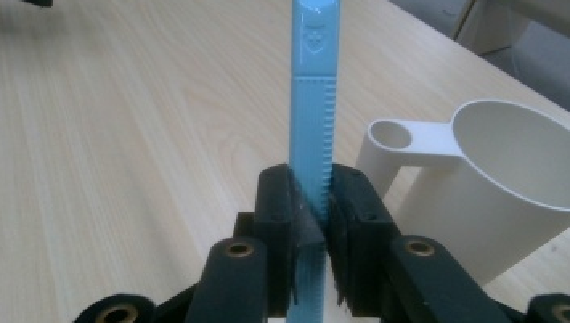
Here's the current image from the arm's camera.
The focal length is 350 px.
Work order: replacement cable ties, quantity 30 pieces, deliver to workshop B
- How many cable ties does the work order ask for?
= The work order asks for 30 pieces.
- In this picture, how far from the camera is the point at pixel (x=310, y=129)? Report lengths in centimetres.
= 9
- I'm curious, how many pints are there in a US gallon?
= There are 8 US pints in a US gallon.
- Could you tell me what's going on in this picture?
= A black gripper is holding a long light blue object with a ridged edge above a pale wood-grain surface, next to a white cup that has a round hole in the top of its handle.
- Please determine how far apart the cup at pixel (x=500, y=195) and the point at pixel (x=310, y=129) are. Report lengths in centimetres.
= 11
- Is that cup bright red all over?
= No, the cup is white, not red.
